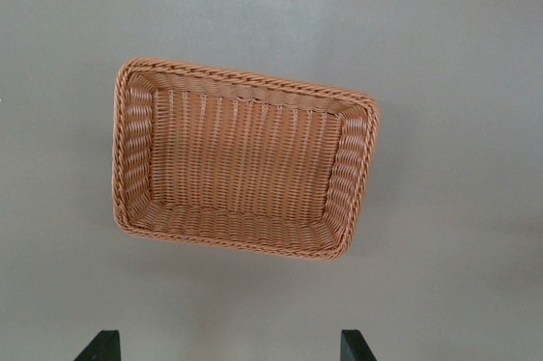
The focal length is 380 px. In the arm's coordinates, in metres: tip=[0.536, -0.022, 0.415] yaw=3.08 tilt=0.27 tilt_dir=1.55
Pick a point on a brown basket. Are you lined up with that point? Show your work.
Brown basket: pixel (238, 159)
Going straight down, the gripper lands at: (243, 142)
Offset right in the image: about -0.009 m
Offset up in the image: about -0.026 m
Image right, in the arm's axes = (cos(yaw), sin(yaw)) = (cos(3.08), sin(3.08)) = (-0.998, 0.062)
Image up, in the arm's axes = (-sin(yaw), cos(yaw)) = (-0.062, -0.998)
Move = offset right * image right + offset up * image up = -0.009 * (-0.998, 0.062) + (-0.026) * (-0.062, -0.998) = (0.011, 0.025) m
Target = tip + move = (0.536, -0.022) + (0.011, 0.025) = (0.547, 0.003) m
Distance to move = sqrt(0.011^2 + 0.025^2) = 0.027 m
Lined up (within 0.02 m)? 0.027 >= 0.02, so no
